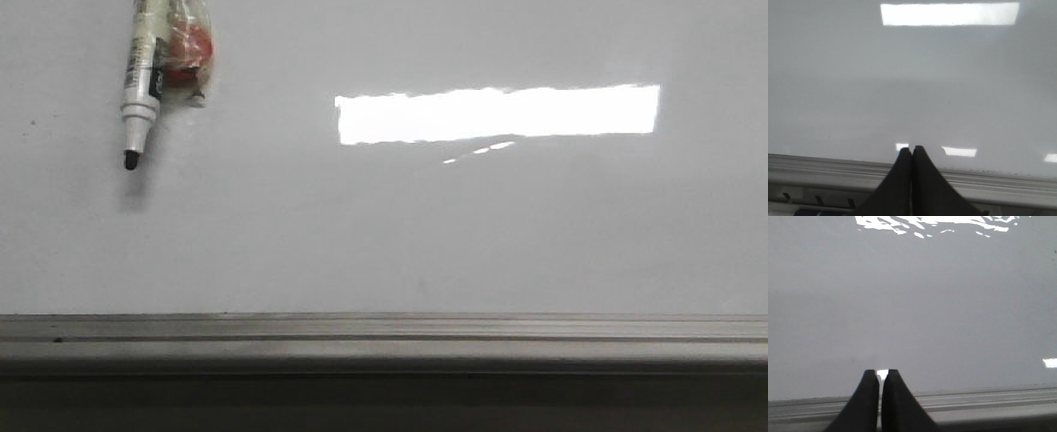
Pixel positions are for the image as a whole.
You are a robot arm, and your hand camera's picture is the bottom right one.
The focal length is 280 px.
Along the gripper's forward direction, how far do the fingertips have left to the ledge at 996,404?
2.8 cm
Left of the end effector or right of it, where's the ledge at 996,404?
right
